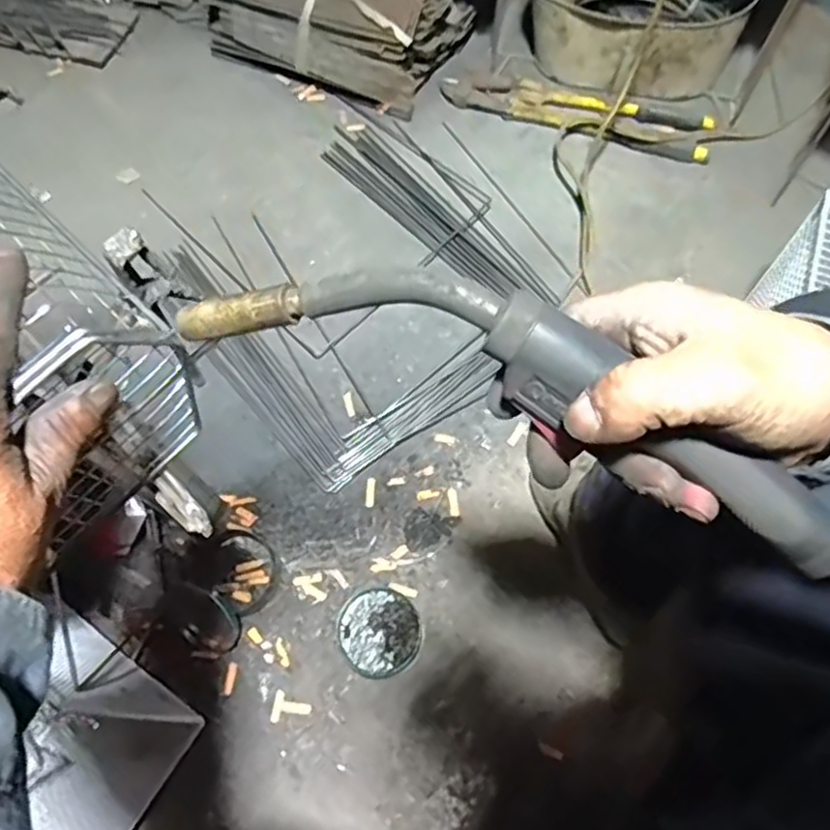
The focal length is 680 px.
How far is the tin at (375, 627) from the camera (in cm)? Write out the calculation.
Edge pixels: (380, 587), (380, 679)
True span ≈ 10.6 cm
Apparent span = 679 - 587 = 92 px
Distance from the camera = focal length × true span / apparent span = 680 × 10.6 / 92 = 78.3 cm
